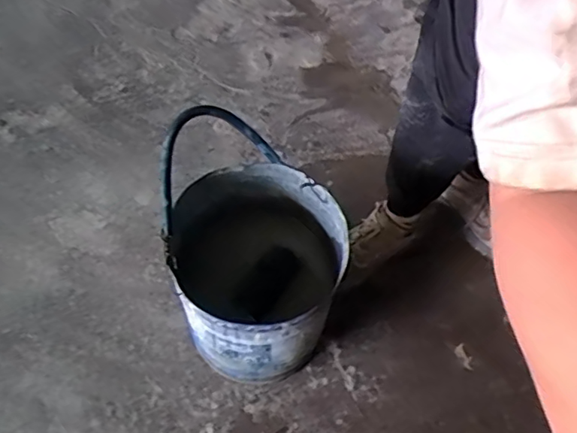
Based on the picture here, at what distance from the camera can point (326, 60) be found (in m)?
1.525

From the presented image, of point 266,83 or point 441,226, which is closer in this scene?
point 441,226

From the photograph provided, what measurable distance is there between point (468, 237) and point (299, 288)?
47.0 cm

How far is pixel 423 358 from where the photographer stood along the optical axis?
1104 mm

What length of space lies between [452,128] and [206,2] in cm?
95.5

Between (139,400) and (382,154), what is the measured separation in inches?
30.69

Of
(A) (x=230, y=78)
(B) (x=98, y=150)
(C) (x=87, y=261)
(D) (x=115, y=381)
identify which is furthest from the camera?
(A) (x=230, y=78)

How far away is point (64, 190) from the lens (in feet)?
4.047

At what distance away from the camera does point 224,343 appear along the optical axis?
85.9cm

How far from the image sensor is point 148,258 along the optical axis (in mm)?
1171

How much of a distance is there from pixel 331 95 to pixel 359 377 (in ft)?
2.393

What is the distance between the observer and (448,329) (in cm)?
113.0

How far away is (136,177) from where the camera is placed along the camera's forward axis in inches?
49.44

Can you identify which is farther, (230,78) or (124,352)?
(230,78)

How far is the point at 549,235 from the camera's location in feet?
0.692

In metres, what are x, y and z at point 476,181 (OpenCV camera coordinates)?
(0.373, -0.069, 1.103)

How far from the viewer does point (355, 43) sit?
1553 mm

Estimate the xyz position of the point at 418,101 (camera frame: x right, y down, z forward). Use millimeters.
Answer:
(199, -177, 856)

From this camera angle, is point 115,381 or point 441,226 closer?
point 115,381

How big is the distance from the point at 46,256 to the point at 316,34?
36.97 inches

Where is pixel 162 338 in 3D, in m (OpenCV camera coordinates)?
(-0.247, 0.240, 1.093)

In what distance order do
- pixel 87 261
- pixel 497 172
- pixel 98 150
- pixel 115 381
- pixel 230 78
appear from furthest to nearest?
pixel 230 78
pixel 98 150
pixel 87 261
pixel 115 381
pixel 497 172

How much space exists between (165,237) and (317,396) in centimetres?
47.7
